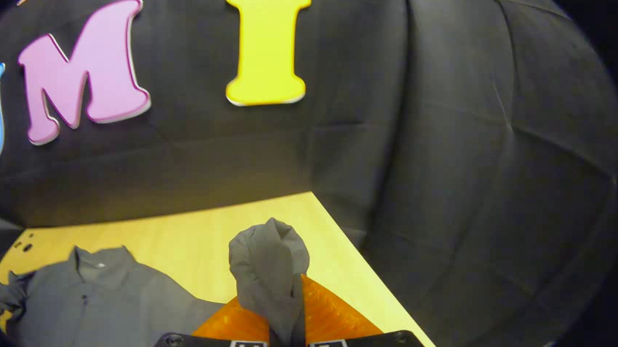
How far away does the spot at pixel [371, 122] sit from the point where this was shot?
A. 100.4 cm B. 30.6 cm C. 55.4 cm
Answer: C
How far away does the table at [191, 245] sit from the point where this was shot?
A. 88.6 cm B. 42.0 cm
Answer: B
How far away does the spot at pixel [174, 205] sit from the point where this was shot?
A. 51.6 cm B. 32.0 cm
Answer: A
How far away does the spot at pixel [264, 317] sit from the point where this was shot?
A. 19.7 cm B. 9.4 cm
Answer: B
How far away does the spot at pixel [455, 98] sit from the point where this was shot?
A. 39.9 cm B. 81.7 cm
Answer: A
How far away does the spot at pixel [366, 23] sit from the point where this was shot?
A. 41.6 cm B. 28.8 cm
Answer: A
